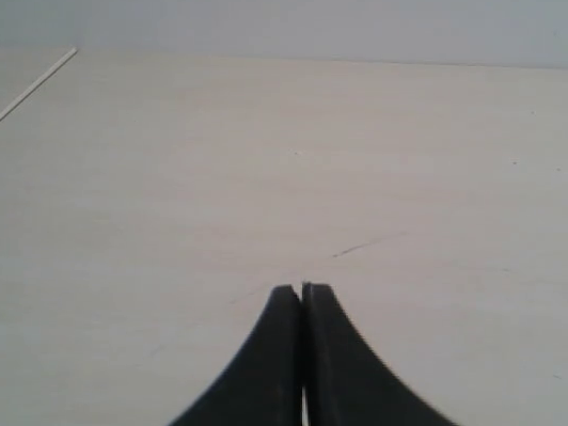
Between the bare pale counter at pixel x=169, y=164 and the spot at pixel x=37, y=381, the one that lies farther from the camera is the bare pale counter at pixel x=169, y=164.
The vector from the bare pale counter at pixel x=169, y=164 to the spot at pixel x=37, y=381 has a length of 22.3 cm.
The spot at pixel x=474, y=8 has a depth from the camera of 60.8 cm.
